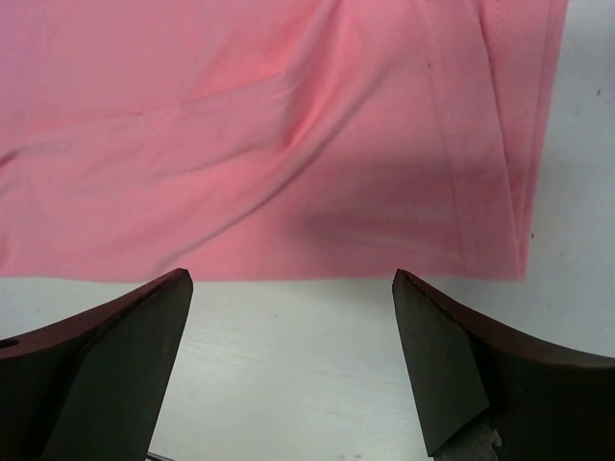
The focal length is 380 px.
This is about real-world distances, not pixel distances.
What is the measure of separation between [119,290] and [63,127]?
0.133 metres

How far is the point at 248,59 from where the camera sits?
0.185 metres

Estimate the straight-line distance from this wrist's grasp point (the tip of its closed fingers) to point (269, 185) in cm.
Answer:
8.1

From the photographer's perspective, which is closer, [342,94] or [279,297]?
[342,94]

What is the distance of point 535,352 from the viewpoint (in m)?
0.070

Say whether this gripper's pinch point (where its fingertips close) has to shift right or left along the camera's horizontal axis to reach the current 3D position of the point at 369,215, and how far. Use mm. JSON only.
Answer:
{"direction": "right", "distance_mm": 40}

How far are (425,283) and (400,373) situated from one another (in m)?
0.148

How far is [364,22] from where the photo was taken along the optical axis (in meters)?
0.161

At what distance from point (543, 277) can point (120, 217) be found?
26.6cm

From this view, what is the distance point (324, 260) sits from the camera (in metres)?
0.227

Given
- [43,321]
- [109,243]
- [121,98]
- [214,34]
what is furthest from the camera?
[43,321]

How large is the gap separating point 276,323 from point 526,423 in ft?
0.705

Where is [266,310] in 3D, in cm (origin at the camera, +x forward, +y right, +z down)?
(26.3, -2.9, 5.2)

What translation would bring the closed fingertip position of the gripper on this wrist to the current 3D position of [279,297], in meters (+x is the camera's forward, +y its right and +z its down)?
(0.104, -0.013, 0.024)

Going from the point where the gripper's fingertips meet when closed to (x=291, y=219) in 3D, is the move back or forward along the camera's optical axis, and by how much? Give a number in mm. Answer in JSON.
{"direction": "forward", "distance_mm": 71}

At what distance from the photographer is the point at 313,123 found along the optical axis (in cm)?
18.9

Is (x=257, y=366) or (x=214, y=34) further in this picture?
(x=257, y=366)

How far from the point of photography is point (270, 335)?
0.900 ft

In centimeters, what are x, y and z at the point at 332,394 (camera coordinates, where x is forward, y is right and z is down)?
(28.4, 1.8, 12.0)

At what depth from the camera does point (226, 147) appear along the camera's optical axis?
21.1 centimetres

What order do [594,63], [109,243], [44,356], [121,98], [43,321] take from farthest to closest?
[43,321], [109,243], [121,98], [594,63], [44,356]

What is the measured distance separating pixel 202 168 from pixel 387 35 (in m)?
0.124

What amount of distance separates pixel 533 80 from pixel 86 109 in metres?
0.242

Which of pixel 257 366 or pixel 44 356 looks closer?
pixel 44 356

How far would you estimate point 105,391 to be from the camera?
0.086 m

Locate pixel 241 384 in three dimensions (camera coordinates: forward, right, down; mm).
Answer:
(316, -56, 125)

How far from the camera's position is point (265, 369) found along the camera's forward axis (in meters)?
0.294
